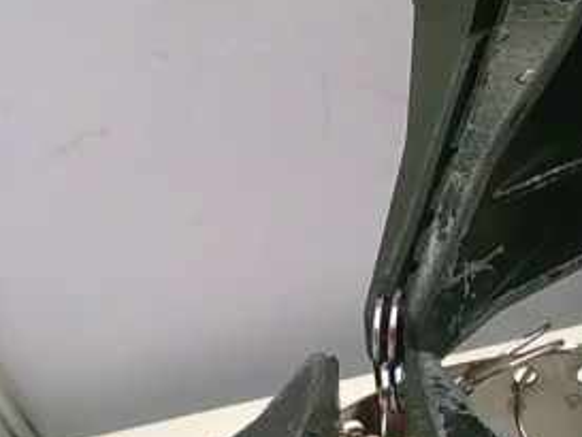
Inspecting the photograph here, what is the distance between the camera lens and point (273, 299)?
2.687 ft

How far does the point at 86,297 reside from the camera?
2.834 ft

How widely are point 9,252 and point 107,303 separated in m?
0.107

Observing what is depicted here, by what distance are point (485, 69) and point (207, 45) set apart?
0.575 metres

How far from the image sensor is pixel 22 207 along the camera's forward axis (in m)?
0.831

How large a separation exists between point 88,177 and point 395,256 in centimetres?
67.7

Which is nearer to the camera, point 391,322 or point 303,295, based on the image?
point 391,322

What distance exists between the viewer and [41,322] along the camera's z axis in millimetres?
892

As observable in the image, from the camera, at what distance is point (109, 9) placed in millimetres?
722

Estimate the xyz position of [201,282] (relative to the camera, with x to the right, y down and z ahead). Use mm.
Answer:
(-86, 63, 827)

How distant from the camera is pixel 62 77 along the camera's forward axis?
759 millimetres

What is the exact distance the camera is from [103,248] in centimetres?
83.2

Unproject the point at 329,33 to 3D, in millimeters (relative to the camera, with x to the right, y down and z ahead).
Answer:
(32, -150, 692)

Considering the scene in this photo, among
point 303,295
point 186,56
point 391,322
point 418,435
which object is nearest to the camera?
point 418,435

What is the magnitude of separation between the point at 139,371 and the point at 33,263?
0.156 meters

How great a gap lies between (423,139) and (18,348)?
0.828m

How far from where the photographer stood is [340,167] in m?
0.743

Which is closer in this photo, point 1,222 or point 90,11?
point 90,11

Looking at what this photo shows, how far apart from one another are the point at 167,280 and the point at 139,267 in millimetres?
29

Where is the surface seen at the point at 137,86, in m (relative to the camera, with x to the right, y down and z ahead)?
(-0.131, -0.113, 0.749)

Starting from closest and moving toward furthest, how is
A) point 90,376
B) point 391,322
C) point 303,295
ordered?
point 391,322, point 303,295, point 90,376

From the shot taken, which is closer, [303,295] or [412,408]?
[412,408]

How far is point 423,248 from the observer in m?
0.158
